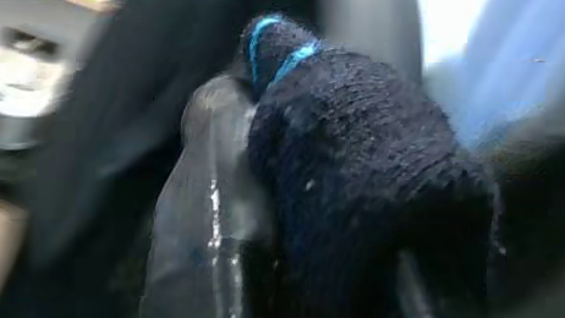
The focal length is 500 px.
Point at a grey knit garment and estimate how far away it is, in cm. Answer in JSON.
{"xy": [361, 160], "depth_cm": 5.8}
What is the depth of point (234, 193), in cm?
6.4
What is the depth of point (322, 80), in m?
0.060
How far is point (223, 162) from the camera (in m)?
0.066
